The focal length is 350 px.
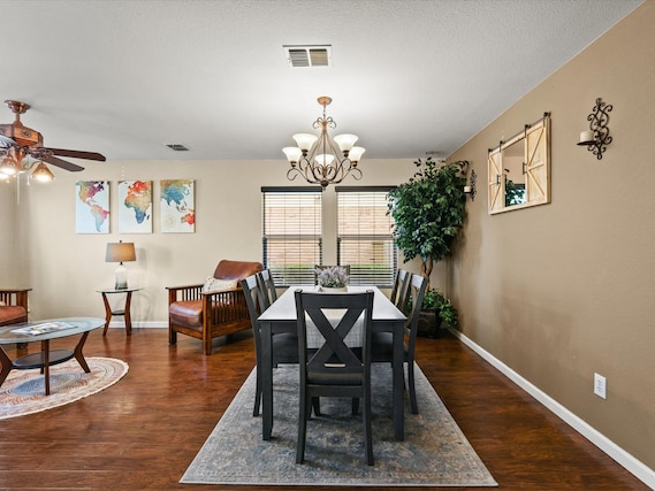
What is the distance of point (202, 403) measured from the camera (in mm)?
2697

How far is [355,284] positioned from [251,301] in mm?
2828

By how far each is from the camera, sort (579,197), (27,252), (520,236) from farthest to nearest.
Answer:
1. (27,252)
2. (520,236)
3. (579,197)

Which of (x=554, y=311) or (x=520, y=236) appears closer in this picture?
(x=554, y=311)

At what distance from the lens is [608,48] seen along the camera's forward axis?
6.52ft

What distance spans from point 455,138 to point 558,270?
2.13 meters

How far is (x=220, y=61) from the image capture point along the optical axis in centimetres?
232

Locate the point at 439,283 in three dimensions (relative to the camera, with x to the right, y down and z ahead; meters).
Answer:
(1.61, 0.55, 4.96)

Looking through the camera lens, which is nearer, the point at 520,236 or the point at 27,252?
the point at 520,236

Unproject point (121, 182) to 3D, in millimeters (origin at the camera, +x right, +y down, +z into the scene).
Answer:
(-2982, -918, 5059)

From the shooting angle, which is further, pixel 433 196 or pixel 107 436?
pixel 433 196

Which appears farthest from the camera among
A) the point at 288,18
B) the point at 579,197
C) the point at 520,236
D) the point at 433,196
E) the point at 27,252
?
the point at 27,252

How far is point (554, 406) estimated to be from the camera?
8.06 ft

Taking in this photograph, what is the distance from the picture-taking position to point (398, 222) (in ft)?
14.4

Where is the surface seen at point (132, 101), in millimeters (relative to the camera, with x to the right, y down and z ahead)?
(-1662, -1231, 2985)

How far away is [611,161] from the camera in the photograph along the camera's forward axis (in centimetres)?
196

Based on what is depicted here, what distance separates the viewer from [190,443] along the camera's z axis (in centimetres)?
216

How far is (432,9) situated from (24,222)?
19.6ft

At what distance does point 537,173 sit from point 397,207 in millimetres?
1864

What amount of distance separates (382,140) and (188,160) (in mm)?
2839

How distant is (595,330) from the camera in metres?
2.10

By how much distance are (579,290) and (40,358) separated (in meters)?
4.22

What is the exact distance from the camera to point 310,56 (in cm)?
225
